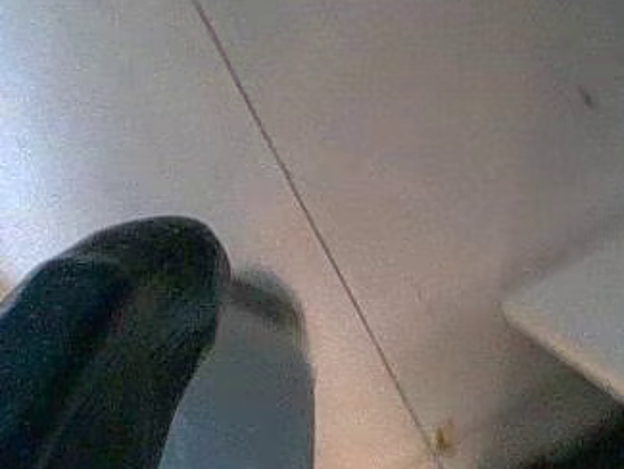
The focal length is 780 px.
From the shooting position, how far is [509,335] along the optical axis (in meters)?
0.639

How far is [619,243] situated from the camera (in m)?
0.608

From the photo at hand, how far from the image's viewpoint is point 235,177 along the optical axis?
616mm

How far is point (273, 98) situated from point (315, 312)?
0.173 m

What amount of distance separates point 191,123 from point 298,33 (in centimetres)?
10.8

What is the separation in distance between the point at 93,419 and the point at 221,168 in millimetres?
552

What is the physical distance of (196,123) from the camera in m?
0.608

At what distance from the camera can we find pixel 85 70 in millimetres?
600

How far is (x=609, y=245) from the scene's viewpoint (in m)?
0.612

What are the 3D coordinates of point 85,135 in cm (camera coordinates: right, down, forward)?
(-16.9, -7.5, 60.7)

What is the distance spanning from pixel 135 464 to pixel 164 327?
0.046ft

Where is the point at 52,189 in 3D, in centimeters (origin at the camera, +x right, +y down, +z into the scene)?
(-19.4, -3.5, 61.3)

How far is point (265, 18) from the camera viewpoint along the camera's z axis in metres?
0.595

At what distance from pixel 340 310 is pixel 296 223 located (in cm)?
7.9

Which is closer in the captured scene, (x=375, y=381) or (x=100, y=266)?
(x=100, y=266)

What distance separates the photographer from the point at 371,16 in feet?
1.955

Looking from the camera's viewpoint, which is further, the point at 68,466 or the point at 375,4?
the point at 375,4

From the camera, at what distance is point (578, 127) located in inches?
24.15

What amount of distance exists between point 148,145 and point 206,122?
0.154 feet

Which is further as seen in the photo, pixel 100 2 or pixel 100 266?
pixel 100 2

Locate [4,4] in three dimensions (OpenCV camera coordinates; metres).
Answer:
(-0.224, -0.169, 0.593)
